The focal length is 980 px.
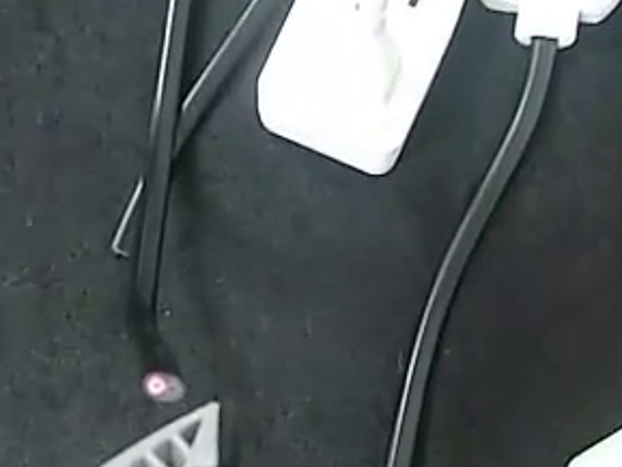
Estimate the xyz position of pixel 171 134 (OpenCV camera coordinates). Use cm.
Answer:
(-2.8, -2.0, 19.7)

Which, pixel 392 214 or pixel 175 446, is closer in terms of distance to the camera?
pixel 175 446

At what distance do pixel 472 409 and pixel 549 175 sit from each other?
50 mm

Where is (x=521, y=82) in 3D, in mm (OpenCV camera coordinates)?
(43, -31, 203)

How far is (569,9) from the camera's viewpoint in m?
0.20

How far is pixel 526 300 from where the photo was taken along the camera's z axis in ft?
0.64

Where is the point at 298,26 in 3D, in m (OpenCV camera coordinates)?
(-0.002, -0.039, 0.186)

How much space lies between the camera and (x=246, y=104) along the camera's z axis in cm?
20.2

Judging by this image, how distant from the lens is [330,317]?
0.639ft

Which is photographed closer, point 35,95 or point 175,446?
point 175,446

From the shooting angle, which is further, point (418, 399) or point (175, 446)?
point (418, 399)

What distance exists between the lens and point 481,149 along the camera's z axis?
0.20m

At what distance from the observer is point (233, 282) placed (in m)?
0.20

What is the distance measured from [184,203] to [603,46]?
9.2 cm

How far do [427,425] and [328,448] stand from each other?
20mm

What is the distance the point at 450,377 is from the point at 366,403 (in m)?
0.02

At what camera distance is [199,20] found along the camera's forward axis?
20.5 centimetres

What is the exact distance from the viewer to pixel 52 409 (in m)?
0.19

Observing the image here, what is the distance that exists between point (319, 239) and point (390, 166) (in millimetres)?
20

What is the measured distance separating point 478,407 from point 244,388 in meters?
0.05

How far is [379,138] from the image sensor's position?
0.19 meters
